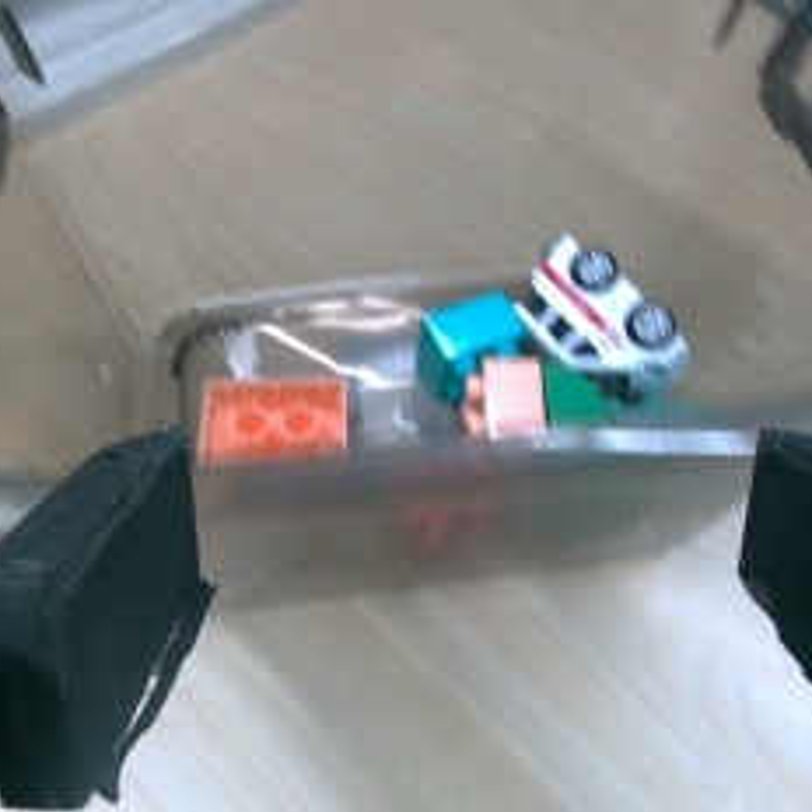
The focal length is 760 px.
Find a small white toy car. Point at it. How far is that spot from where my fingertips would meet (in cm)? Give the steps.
Where the fingertips would meet: pixel (464, 464), depth ≈ 11.2 cm
Small white toy car: pixel (603, 330), depth ≈ 26.2 cm
Forward = object depth - fingertip depth = 26.2 - 11.2 = 15.0 cm
Right of the fingertips ≈ 6.0 cm
Down from the fingertips ≈ -3.7 cm
Total distance = √(forward² + right² + down²) = √(15.0² + 6.0² + (-3.7)²) = 16.6 cm
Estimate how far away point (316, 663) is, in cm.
24.3
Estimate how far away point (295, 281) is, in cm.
31.6
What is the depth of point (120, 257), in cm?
32.2
